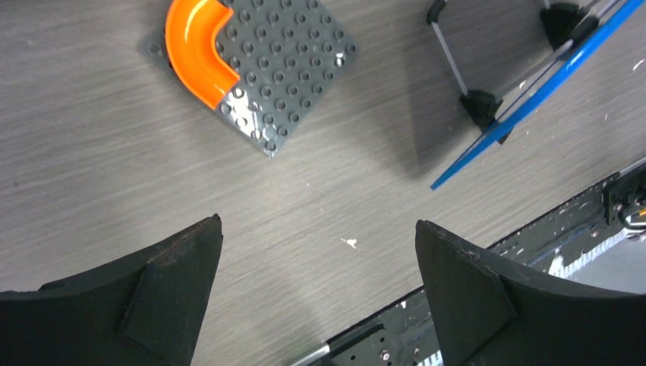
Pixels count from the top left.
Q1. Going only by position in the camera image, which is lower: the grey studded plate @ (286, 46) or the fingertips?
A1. the fingertips

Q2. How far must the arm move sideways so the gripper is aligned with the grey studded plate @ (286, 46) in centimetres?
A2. left: 2.8 cm

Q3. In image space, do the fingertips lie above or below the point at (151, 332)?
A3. above

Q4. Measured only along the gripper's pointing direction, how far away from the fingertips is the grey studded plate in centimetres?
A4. 18.1 cm

